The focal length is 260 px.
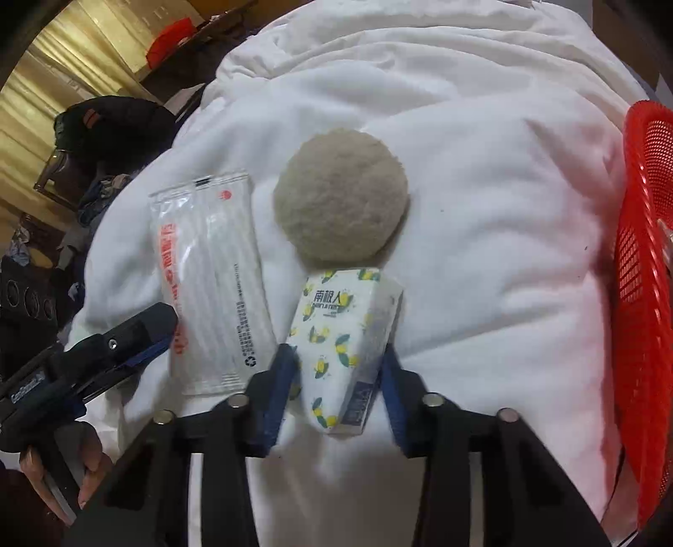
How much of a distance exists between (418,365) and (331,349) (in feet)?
0.12

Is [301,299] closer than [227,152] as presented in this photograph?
Yes

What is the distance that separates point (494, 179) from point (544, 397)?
10.2cm

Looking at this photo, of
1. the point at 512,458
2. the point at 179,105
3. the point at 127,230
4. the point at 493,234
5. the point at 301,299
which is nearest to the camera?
the point at 512,458

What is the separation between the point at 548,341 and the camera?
0.08 m

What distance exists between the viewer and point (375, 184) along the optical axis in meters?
0.10

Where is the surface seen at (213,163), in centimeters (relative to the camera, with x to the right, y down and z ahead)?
(-8.6, -8.4, 15.4)

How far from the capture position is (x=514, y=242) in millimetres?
94

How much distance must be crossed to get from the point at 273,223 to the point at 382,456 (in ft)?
0.45

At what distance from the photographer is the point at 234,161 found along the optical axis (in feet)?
0.51

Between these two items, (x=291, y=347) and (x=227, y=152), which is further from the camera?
(x=227, y=152)

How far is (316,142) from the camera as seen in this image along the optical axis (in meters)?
0.11

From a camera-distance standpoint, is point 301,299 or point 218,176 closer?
point 301,299

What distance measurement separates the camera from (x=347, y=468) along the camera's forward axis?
9.3 centimetres

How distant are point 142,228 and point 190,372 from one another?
112 mm

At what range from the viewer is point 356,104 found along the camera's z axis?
16.4cm

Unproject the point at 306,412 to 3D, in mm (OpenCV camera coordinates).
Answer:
(-13, 56, 102)

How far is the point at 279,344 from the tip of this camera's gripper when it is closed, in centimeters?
3.0

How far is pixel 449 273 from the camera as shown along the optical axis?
10.3 centimetres

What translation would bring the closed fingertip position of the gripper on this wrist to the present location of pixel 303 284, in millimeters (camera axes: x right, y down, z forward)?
(-19, -36, 11)

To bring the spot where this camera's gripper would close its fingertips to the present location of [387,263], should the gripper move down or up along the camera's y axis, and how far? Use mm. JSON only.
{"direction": "up", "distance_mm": 46}

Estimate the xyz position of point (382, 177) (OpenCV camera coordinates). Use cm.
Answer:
(2.0, -4.5, 10.4)

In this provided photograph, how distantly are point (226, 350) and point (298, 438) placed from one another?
0.205ft

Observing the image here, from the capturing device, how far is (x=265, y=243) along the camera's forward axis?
0.15 meters

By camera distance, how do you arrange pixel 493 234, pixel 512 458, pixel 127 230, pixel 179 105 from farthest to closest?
pixel 179 105 > pixel 127 230 > pixel 493 234 > pixel 512 458

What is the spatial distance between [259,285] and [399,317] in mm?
79

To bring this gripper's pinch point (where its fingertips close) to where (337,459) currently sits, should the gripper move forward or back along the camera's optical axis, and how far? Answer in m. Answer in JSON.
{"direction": "back", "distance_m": 0.032}
